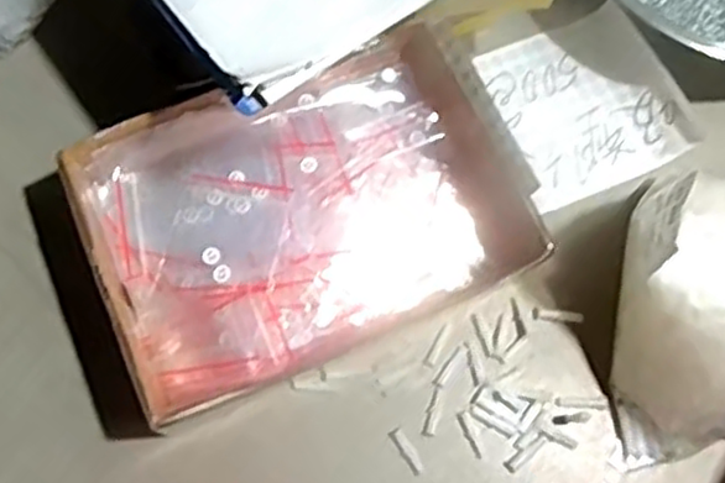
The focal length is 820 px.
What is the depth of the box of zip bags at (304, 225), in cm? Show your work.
Edges: (97, 292), (506, 126)
Real span ≈ 27.8 cm
Span in the image = √((506 − 97)² + (292 − 126)²) = 441 px
Depth = focal length × real span ÷ span in the image = 820 × 27.8 ÷ 441 = 51.7 cm
